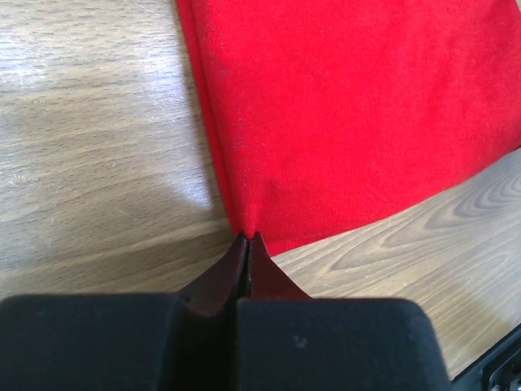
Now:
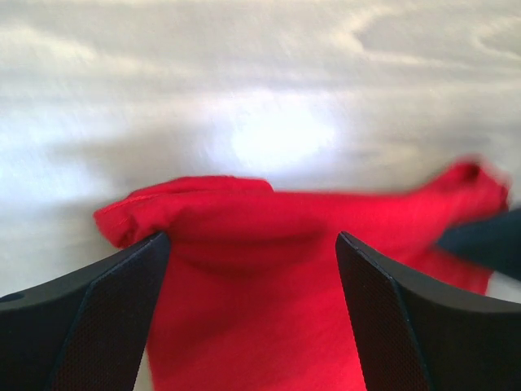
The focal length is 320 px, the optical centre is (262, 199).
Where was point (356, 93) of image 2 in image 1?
out of view
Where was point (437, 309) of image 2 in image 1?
on the gripper
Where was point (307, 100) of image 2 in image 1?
out of view
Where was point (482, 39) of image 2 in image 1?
out of view
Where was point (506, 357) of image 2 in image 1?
on the gripper
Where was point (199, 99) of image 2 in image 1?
out of view
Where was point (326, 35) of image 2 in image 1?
out of view
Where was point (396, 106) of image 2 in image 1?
out of view
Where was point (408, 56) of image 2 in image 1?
out of view
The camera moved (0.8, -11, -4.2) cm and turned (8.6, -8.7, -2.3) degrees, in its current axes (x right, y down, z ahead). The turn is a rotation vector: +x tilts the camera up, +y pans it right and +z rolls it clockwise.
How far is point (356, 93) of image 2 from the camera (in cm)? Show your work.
In image 1: out of view, so can't triangulate
Depth ≈ 18.6 cm
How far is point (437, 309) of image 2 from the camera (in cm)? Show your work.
In image 1: it moves with the camera, so can't triangulate
Depth ≈ 6.4 cm
